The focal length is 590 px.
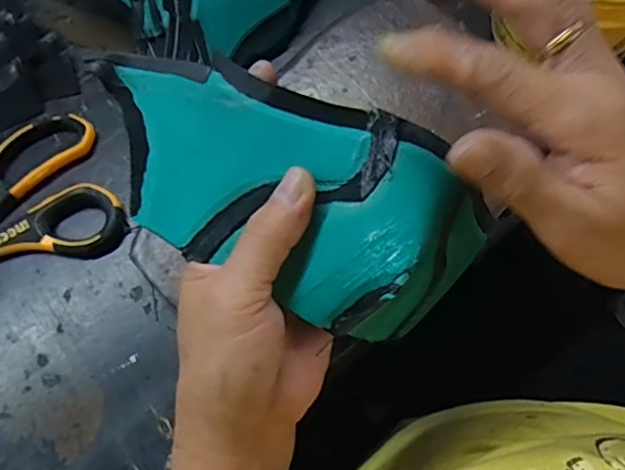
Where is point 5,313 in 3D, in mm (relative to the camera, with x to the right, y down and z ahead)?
(-185, 47, 357)

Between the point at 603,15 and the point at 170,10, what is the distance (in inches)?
10.41

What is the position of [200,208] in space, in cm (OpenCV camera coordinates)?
(-4.8, -1.1, 25.4)

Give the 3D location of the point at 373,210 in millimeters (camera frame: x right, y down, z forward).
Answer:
(24, -10, 236)

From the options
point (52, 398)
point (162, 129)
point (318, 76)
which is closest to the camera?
point (162, 129)

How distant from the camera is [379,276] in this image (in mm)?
233

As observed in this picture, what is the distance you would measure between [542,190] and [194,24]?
25.9 centimetres

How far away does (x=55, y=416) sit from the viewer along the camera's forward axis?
1.104 ft

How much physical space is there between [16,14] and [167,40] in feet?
0.381

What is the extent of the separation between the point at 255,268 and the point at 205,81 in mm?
88

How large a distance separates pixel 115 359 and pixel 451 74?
0.250m

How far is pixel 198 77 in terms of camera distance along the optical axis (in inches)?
10.22

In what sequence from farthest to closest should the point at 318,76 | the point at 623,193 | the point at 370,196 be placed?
1. the point at 318,76
2. the point at 370,196
3. the point at 623,193

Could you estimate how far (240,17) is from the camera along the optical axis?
0.397 m

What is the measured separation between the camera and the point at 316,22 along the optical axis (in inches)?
17.58

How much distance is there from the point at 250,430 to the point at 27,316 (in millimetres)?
188

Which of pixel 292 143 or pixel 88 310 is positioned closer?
pixel 292 143

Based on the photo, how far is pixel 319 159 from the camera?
0.245 metres

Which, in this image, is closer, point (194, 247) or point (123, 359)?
point (194, 247)

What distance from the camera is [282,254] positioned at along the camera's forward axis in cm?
23.6

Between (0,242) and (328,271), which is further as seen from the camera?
(0,242)

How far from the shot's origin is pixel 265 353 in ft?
0.770

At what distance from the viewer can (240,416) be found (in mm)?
238
